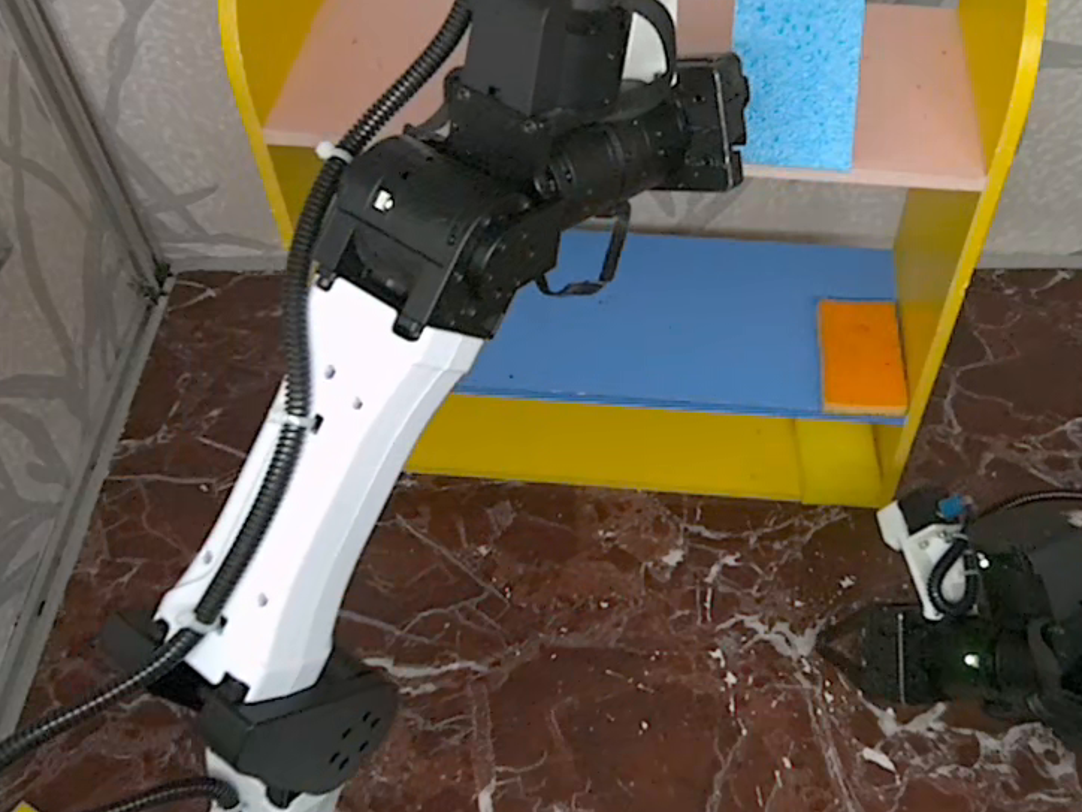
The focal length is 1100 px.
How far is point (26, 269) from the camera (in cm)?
105.6
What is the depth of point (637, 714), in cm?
91.1
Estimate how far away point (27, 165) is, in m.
1.055
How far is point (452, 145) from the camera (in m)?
0.486
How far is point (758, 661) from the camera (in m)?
0.942
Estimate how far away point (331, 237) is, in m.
0.461
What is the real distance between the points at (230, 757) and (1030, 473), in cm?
83.2
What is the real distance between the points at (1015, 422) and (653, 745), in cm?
49.4
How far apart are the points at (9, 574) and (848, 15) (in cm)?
88.9
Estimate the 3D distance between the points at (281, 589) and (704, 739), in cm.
53.2
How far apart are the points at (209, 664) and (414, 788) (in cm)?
45.8
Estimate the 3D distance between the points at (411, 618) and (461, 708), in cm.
9.5
